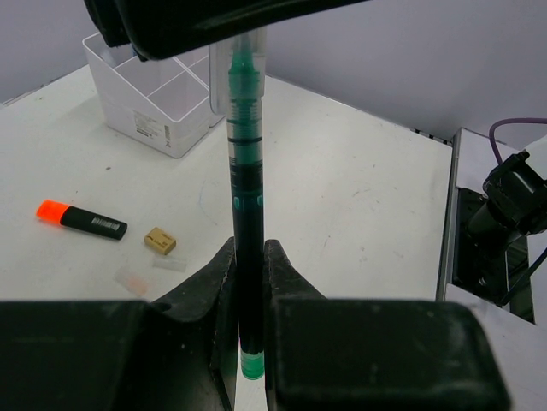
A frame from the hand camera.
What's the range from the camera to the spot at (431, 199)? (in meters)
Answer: 0.548
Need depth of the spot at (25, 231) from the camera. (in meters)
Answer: 0.398
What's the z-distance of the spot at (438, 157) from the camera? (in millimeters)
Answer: 626
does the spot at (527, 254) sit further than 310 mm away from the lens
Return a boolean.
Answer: True
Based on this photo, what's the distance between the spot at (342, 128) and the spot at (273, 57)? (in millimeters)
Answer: 249
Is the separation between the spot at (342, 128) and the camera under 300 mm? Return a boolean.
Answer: False
